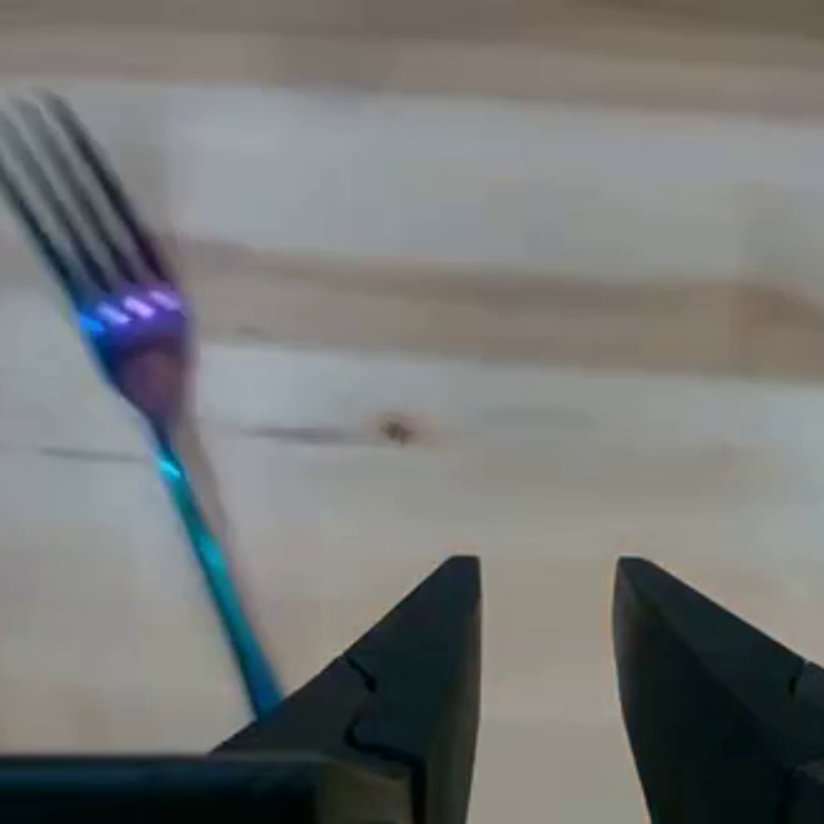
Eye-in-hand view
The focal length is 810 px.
I need to know whether the fork at <56, 176> is less than 0.33 meters from the hand's fingertips. True or false?
True.
